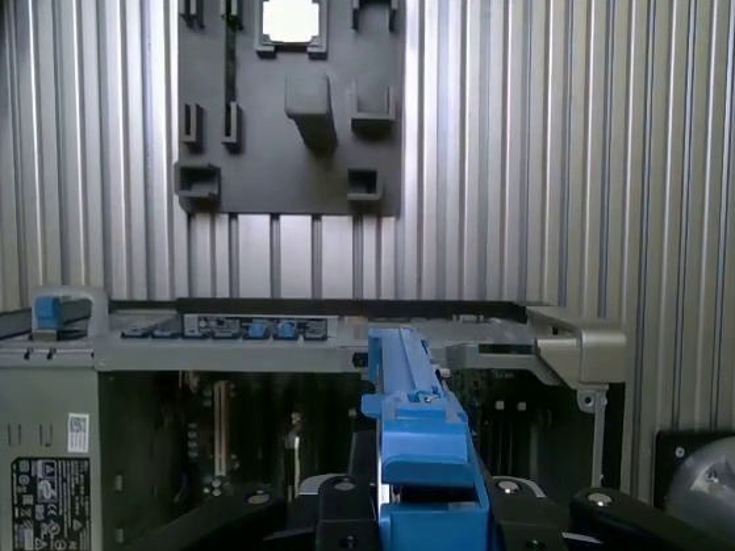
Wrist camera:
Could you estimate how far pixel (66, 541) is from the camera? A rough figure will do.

About 33 cm from the camera.

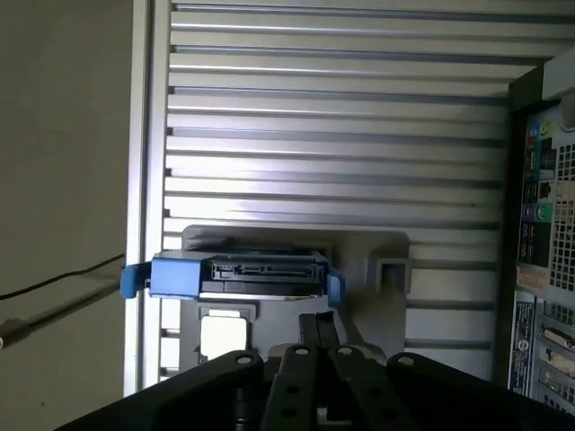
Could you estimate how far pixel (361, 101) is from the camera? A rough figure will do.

About 34 cm from the camera.

